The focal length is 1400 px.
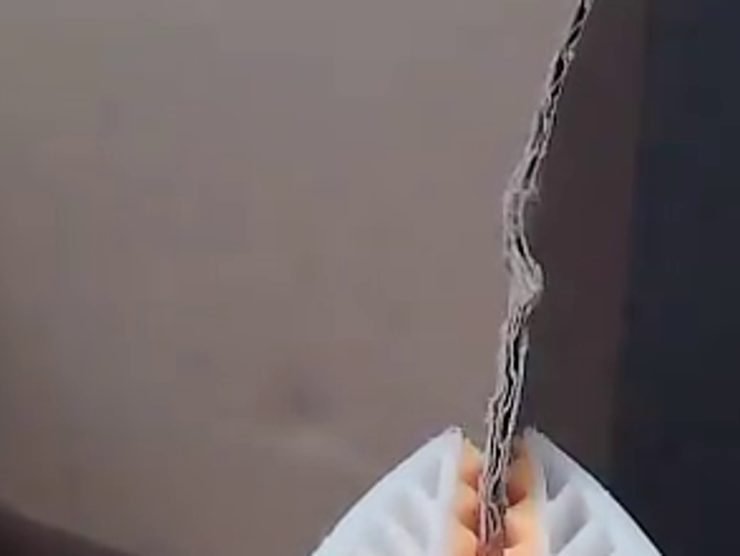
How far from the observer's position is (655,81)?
0.376 m

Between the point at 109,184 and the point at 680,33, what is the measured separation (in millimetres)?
212

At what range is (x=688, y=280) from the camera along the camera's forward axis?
0.339m

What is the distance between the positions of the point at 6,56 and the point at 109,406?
6.5 centimetres

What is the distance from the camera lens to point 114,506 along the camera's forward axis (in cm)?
25.1

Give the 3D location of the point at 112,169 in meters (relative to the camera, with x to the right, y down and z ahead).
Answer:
(-0.042, -0.018, 0.223)

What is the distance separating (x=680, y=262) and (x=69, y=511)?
16.8 cm

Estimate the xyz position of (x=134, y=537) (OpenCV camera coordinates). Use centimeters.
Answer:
(-4.4, 4.8, 25.2)

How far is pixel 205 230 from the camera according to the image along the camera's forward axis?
22.0 cm

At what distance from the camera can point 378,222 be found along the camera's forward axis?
0.206m

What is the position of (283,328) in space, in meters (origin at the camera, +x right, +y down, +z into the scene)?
(-0.014, 0.008, 0.221)

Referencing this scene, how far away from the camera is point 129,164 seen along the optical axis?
22.1cm

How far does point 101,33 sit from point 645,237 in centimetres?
18.0

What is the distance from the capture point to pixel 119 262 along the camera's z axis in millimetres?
230

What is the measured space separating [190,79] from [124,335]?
1.94 inches

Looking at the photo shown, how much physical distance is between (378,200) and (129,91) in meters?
0.045

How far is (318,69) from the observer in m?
0.201

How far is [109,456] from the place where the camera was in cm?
24.7
